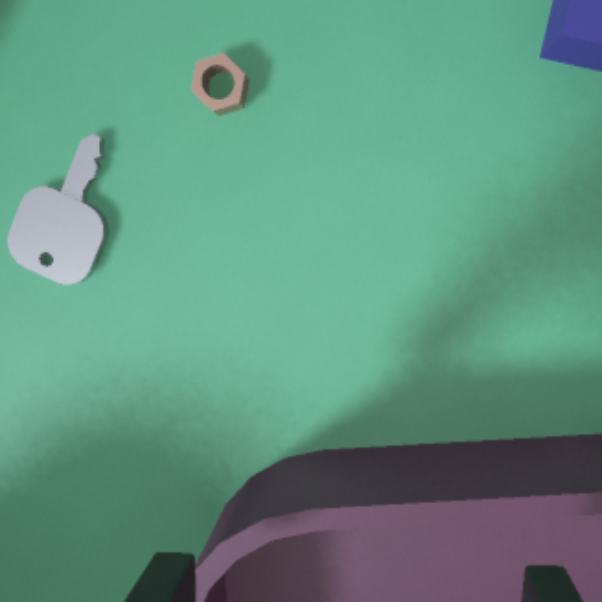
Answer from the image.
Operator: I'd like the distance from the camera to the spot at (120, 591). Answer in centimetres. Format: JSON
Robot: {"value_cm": 18}
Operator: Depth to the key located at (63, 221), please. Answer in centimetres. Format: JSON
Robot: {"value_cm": 16}
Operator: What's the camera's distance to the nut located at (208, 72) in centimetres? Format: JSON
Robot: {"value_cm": 15}
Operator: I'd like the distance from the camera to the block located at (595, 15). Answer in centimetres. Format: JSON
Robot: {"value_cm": 13}
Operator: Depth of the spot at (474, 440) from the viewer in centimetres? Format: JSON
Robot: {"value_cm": 16}
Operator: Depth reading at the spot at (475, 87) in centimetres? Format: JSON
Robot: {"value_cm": 15}
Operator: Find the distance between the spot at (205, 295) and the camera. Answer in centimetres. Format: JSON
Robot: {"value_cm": 17}
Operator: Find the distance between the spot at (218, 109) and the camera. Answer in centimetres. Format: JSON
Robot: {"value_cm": 15}
